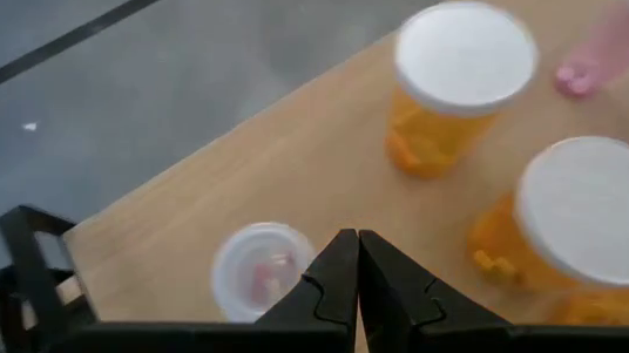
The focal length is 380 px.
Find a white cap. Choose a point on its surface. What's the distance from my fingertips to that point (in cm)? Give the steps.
Where the fingertips would meet: pixel (364, 249), depth ≈ 11.0 cm
White cap: pixel (465, 51), depth ≈ 12.4 cm
Ahead = object depth − fingertip depth = 12.4 − 11.0 = 1.4 cm
Right of the fingertips ≈ 3.4 cm
Down from the fingertips ≈ -6.2 cm
Total distance = √(ahead² + right² + down²) = √(1.4² + 3.4² + (-6.2)²) = 7.2 cm
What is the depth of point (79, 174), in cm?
126.8
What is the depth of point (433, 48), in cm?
12.5
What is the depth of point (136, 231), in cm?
17.5
